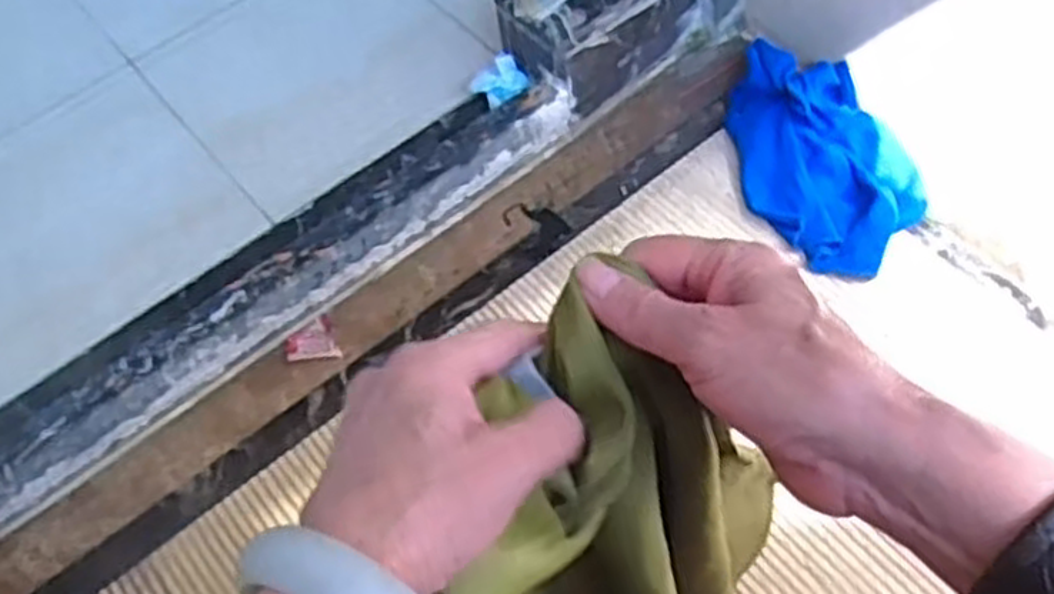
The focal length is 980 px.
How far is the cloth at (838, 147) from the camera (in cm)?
92.7
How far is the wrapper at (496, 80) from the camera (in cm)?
99.7
